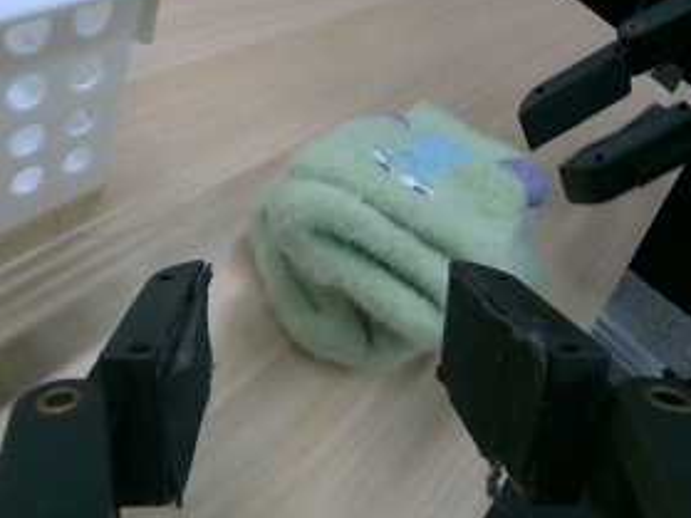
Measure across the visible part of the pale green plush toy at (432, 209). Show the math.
True span ≈ 9.4 cm
Opposite edges: (273, 308), (521, 154)
Span in the image = sqrt((521 - 273)^2 + (308 - 154)^2) = 292 px
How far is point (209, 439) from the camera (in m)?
0.139
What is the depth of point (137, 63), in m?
0.211
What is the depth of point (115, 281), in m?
0.155
